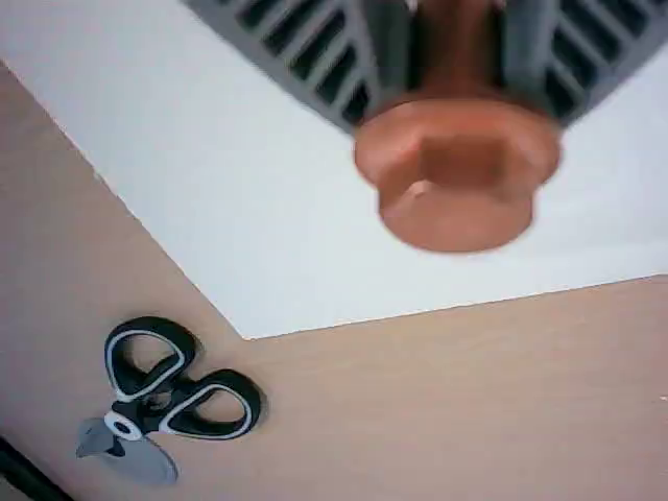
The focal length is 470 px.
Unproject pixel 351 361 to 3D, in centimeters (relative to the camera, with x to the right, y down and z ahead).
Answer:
(1.4, 5.9, 24.1)

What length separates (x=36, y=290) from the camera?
0.839 ft

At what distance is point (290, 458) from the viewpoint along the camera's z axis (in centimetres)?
29.4

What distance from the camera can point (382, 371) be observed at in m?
0.240

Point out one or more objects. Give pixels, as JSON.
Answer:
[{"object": "bolt", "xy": [456, 172]}]

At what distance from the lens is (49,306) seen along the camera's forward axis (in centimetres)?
26.2

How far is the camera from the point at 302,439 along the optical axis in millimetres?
280

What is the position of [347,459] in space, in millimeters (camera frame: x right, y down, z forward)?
(14, 128, 283)

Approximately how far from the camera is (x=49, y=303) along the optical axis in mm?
260

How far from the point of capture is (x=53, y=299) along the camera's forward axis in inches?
10.14

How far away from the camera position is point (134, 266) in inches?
9.25
